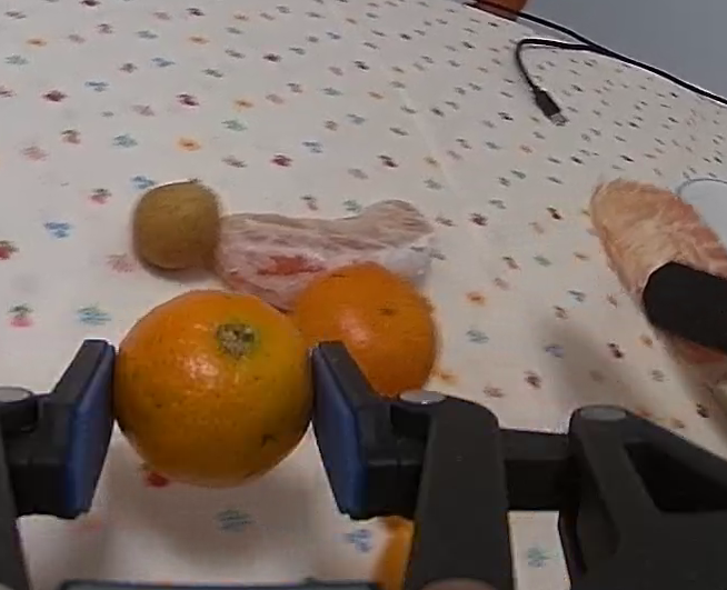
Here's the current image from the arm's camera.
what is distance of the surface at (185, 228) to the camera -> Around 22.6 cm.
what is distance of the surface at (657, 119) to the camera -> Around 55.9 cm.
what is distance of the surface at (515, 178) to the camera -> Around 38.6 cm.
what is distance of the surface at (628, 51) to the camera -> Around 144.5 cm.
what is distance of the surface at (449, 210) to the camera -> Around 33.5 cm.
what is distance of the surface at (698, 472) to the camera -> Around 9.0 cm.
